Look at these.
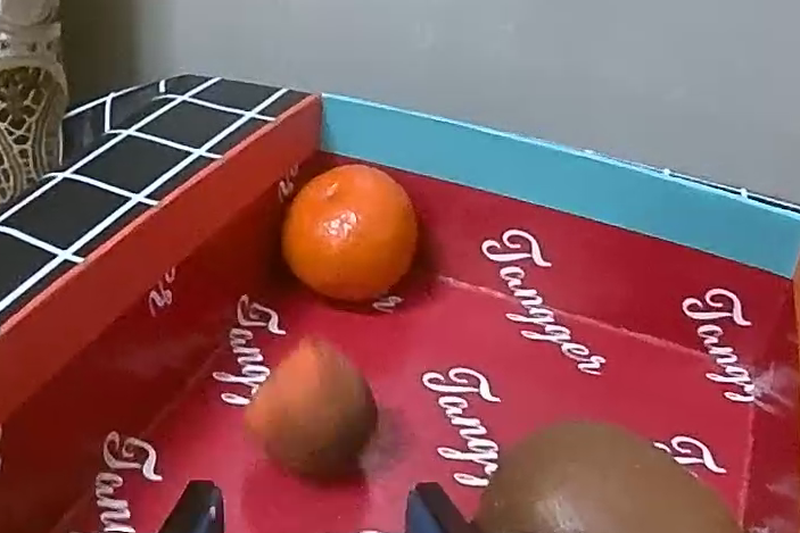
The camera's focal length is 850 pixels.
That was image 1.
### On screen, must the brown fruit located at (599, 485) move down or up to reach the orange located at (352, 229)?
up

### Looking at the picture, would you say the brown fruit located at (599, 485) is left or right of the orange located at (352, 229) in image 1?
right

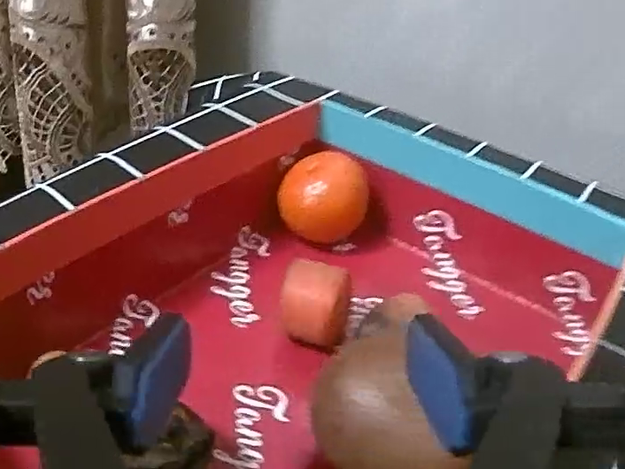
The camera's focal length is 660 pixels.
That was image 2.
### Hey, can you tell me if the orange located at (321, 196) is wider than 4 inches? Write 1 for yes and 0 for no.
0

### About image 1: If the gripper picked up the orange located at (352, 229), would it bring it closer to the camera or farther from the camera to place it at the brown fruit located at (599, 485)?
closer

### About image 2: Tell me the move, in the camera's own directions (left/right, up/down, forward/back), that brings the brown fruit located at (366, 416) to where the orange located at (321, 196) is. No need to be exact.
0 inches left, 2 inches up and 5 inches forward

